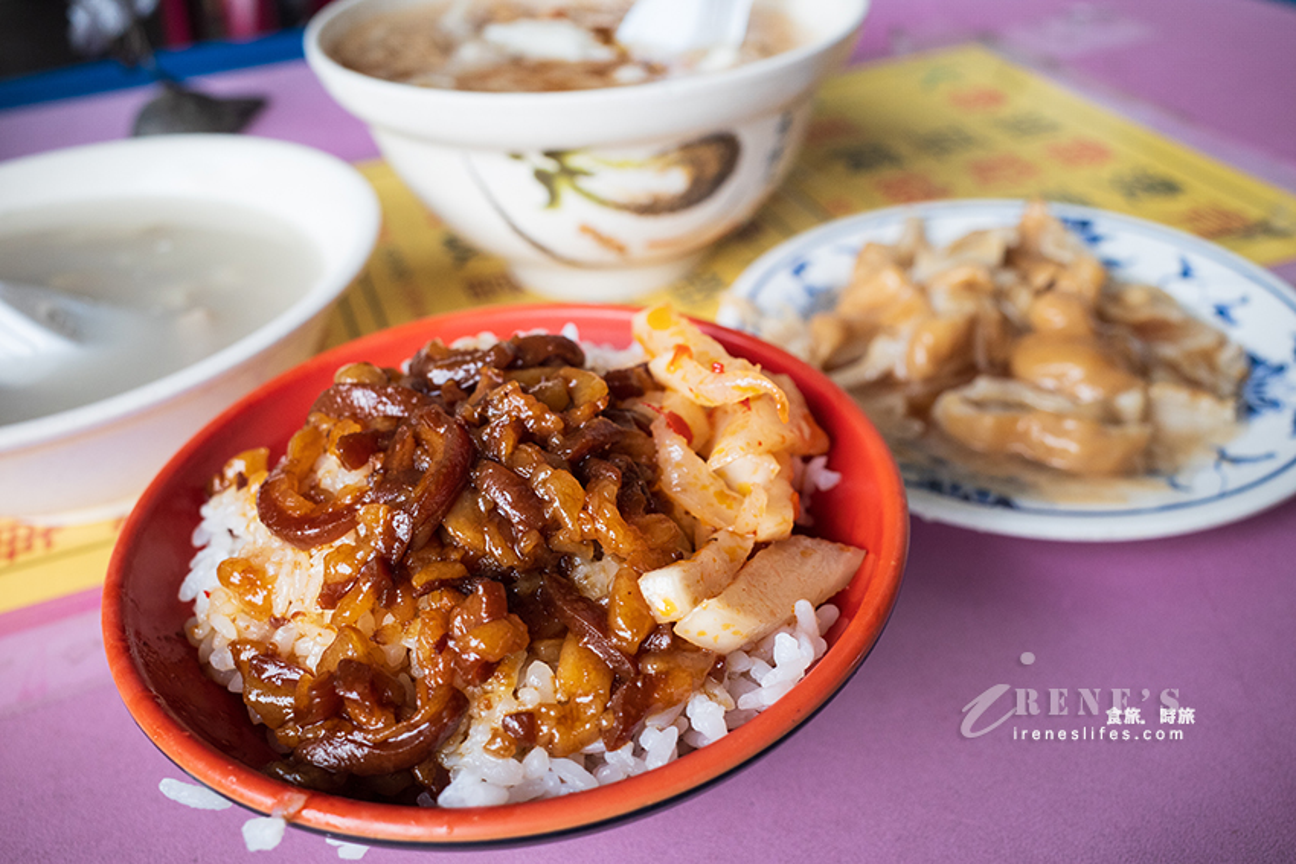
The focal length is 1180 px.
> Let me know the depth of the bowl rim at 542,809.
About 6 inches.
> Estimate the real-world distance between the bowl rim at 542,809 and the red bowl at 238,744.
About 2 inches.
> How far is the red bowl at 238,744 from me, looking through this camera?
About 7 inches.
> How long is the bowl rim at 542,809 please?
About 4 inches.
